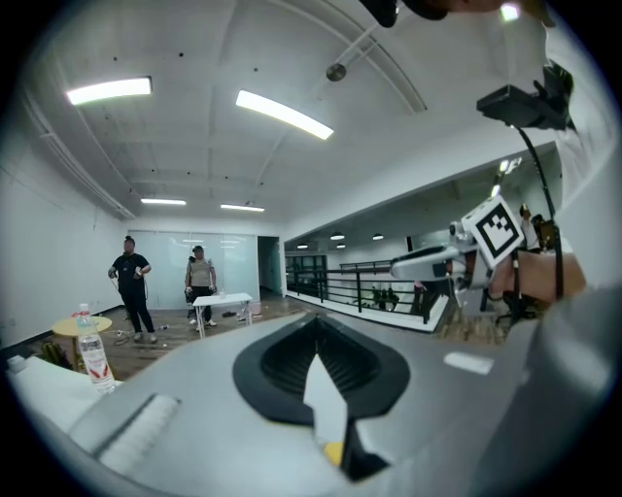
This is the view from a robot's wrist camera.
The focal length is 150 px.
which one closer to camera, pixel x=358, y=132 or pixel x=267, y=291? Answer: Pixel x=358, y=132.
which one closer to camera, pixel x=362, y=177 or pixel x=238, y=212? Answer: Pixel x=362, y=177.
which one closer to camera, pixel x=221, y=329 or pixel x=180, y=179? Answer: Pixel x=221, y=329.
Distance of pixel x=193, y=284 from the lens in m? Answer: 2.35 metres.
